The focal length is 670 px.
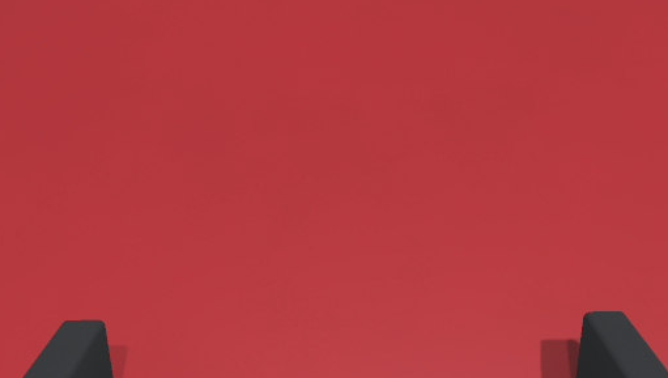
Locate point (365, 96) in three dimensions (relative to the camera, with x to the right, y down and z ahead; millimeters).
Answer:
(8, -24, 175)

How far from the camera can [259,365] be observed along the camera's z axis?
130 mm

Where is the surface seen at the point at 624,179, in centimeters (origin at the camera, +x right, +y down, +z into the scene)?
(6.9, -0.2, 15.6)

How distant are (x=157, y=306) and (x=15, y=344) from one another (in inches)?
1.08

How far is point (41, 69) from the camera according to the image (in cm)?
18.2

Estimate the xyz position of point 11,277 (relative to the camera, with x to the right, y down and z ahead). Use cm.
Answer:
(-6.7, 1.9, 14.3)

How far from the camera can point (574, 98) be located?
0.569 feet

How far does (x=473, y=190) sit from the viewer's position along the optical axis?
0.155 metres

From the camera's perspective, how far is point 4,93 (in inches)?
6.95

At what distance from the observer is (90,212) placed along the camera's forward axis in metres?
0.153

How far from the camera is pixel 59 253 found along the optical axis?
14.6cm

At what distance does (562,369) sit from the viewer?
128mm

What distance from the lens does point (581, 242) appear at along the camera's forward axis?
14.6 cm
